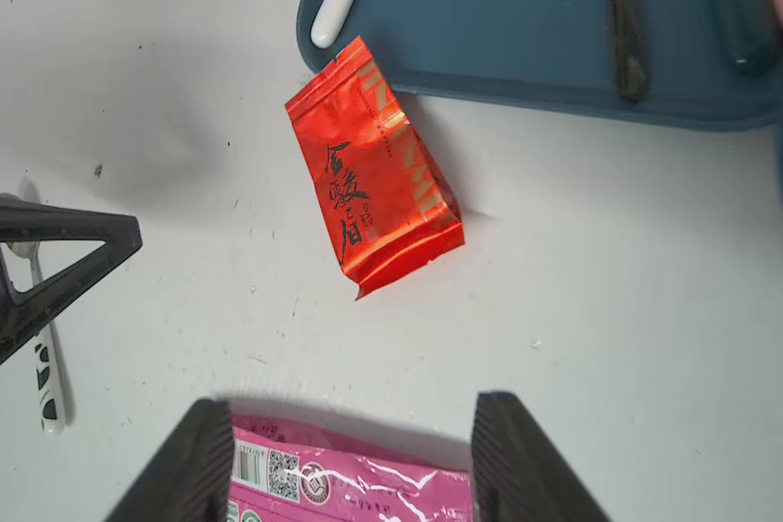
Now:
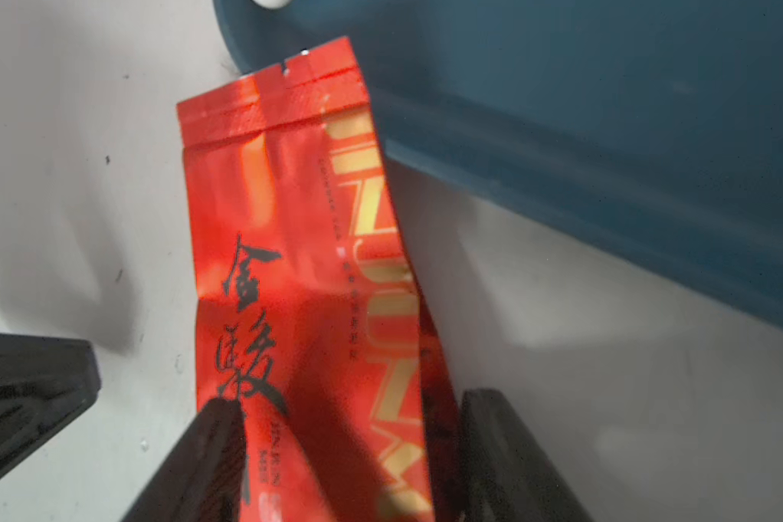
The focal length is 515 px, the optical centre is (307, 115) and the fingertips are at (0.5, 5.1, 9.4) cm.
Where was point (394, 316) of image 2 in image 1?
[402, 134]
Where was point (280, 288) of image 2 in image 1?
[352, 155]
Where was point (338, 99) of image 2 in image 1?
[360, 62]
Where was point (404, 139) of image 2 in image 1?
[397, 82]
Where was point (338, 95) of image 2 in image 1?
[360, 61]
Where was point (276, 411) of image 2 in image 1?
[364, 200]
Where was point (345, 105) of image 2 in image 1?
[364, 63]
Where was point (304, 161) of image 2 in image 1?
[350, 96]
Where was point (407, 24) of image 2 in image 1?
[386, 44]
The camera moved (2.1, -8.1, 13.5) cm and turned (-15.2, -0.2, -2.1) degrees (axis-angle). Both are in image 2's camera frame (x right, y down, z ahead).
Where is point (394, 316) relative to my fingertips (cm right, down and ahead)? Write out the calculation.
Match in image 1: (402, 134)
Lens distortion: small
With the camera's turn undone = (402, 134) rotated by (15.2, 0.2, 2.1) degrees = (408, -1)
Shift in y = -1 − 316 = -317 px
Pixels from centre = -1 − 115 = -116 px
Depth = (focal length × move down − pixels from centre × move ahead) ÷ shift = (515 × (-8.1) − (-116) × 13.5) ÷ (-317) = (-4171.5 − (-1566)) ÷ (-317) = -2605.5 ÷ (-317) = 8.2 cm
Right of the camera ≈ 1.4 cm
Down from the camera ≈ 3.0 cm
Offset = (right, down, depth) − fingertips = (1.4, 3.0, 8.2) − (0.5, 5.1, 9.4) = (0.9, -2.1, -1.2) cm
Between the fingers? no
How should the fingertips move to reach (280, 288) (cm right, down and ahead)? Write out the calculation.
Match in image 1: (352, 155)
Lens distortion: small
With the camera's turn undone = (352, 155) rotated by (15.2, 0.2, 2.1) degrees = (356, 19)
Shift in y = 19 − 288 = -269 px
Pixels from centre = 19 − 115 = -96 px
Depth = (focal length × move down − pixels from centre × move ahead) ÷ shift = (515 × (-8.1) − (-96) × 13.5) ÷ (-269) = (-4171.5 − (-1296)) ÷ (-269) = -2875.5 ÷ (-269) = 10.7 cm
Right of the camera ≈ -0.6 cm
Down from the camera ≈ 3.4 cm
Offset = (right, down, depth) − fingertips = (-0.6, 3.4, 10.7) − (0.5, 5.1, 9.4) = (-1.1, -1.7, 1.3) cm
Between the fingers? no
